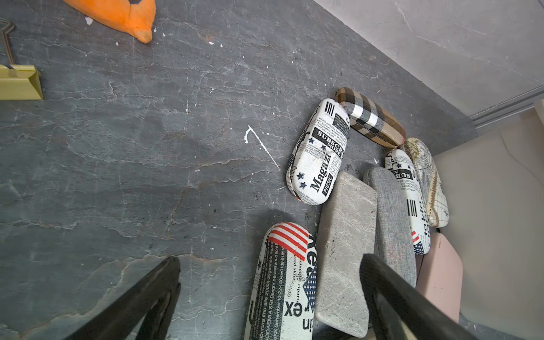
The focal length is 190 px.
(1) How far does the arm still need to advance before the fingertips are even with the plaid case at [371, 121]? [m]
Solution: 0.250m
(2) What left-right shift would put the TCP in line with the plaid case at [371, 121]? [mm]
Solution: 167mm right
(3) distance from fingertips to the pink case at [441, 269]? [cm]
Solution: 32.5cm
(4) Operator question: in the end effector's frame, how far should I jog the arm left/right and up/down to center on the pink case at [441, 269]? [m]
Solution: 0.250m right; 0.170m down
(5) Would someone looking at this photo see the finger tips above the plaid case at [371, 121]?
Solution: no
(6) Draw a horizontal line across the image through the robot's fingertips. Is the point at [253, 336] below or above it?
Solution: below
